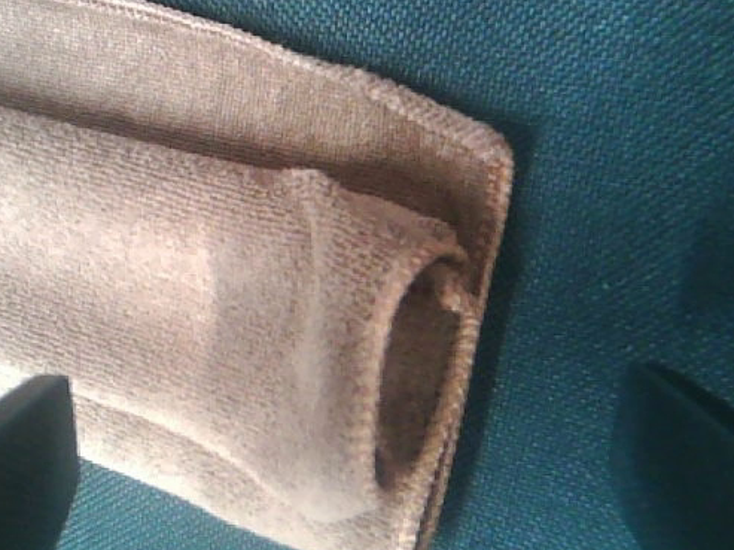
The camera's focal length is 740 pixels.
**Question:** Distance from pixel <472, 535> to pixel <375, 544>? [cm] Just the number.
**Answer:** 3.0

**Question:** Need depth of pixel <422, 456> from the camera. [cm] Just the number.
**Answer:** 13.7

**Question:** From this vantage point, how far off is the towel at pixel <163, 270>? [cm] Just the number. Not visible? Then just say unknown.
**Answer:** 14.1

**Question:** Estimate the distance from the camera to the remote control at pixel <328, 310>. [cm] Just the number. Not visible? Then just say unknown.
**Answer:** unknown

